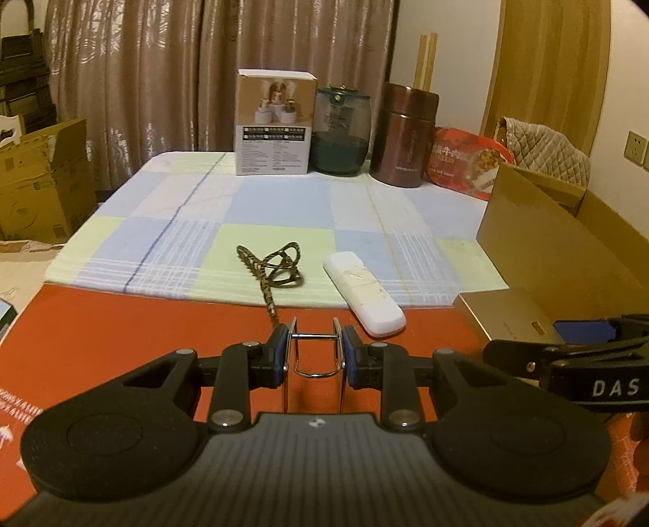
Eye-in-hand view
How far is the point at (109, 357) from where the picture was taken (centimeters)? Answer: 20.0
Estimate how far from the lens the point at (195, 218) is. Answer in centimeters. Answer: 38.3
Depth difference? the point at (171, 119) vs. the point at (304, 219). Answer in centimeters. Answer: 82.8
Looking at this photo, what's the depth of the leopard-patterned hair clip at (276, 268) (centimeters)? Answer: 29.7
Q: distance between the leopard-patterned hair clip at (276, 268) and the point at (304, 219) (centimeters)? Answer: 13.3
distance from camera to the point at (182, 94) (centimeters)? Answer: 117.9
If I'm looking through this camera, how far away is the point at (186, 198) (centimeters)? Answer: 42.8
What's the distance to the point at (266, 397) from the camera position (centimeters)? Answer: 20.0
